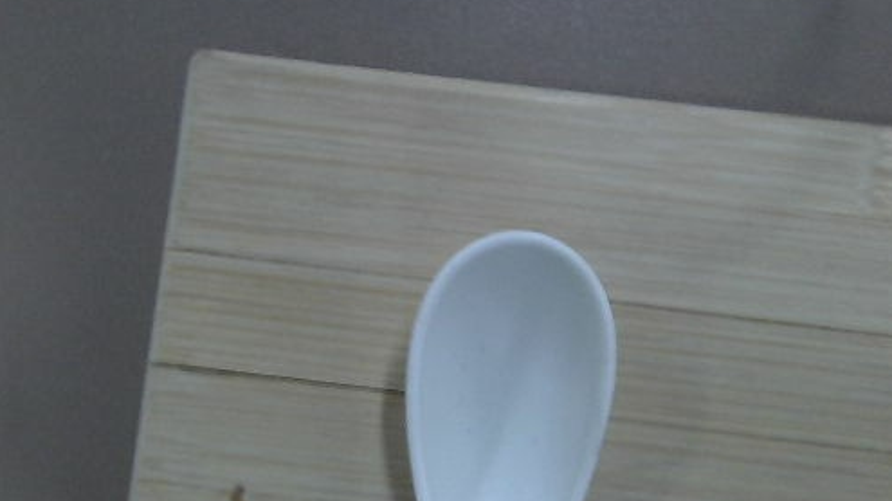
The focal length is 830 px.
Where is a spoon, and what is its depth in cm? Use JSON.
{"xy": [512, 346], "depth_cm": 15.3}
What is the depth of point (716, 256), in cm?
16.4
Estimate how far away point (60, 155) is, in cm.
18.0
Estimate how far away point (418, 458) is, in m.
0.150
